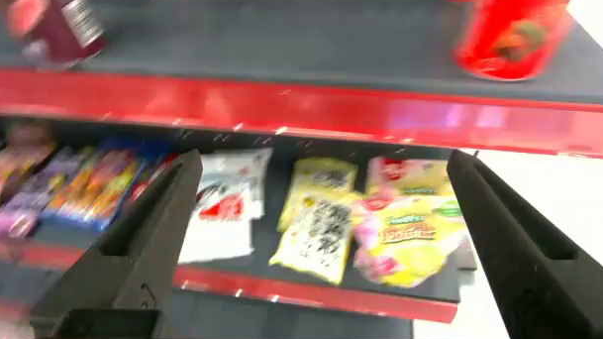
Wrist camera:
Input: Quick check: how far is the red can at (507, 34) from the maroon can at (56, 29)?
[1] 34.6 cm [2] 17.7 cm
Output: [1]
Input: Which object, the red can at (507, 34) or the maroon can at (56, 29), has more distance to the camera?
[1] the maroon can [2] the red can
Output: [1]
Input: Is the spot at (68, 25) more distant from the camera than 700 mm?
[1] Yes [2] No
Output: [2]
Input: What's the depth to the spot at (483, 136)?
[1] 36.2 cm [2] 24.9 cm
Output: [2]
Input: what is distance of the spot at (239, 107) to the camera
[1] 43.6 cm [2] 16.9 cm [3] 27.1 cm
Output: [3]
